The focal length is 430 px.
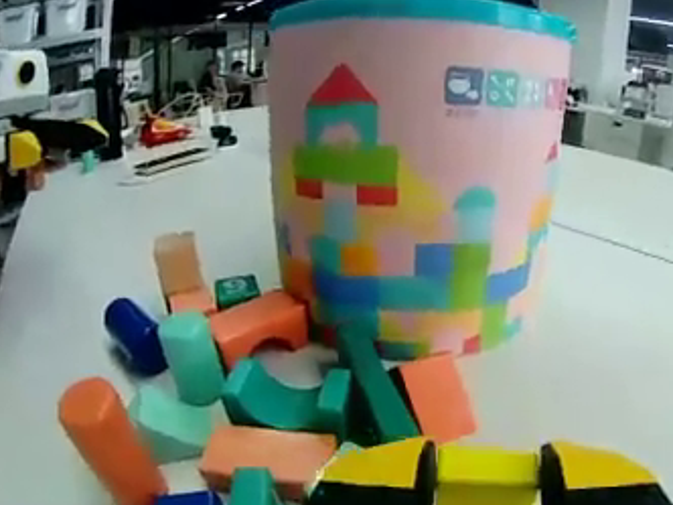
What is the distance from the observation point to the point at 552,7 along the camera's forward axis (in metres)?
4.274

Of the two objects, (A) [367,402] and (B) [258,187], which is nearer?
(A) [367,402]

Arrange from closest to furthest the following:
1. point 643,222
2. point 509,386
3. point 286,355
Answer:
1. point 509,386
2. point 286,355
3. point 643,222

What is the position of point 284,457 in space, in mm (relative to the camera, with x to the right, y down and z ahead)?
(-27, 86, 169)

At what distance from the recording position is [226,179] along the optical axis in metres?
0.673

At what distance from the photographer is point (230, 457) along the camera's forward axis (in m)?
0.169

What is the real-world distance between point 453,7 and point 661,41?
6073 millimetres

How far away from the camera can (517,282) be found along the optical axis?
237mm

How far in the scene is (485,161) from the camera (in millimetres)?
196

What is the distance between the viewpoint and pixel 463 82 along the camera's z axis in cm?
18.0

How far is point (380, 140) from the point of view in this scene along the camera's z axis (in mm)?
200

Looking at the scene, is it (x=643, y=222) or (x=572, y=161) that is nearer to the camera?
(x=643, y=222)

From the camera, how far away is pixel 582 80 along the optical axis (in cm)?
423.3

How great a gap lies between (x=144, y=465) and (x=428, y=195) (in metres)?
0.183

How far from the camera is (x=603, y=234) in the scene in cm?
40.8

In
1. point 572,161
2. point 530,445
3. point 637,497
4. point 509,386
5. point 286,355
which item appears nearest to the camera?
point 637,497

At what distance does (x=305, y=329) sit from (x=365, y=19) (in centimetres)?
17.8

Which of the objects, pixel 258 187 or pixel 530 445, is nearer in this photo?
pixel 530 445

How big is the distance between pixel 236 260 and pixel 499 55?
11.49 inches

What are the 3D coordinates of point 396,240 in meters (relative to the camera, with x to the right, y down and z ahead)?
(0.031, -0.006, 0.219)

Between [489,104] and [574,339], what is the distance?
0.549 feet

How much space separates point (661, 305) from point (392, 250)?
23.8 centimetres

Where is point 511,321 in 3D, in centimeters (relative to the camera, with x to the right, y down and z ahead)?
(10.9, 4.4, 25.0)
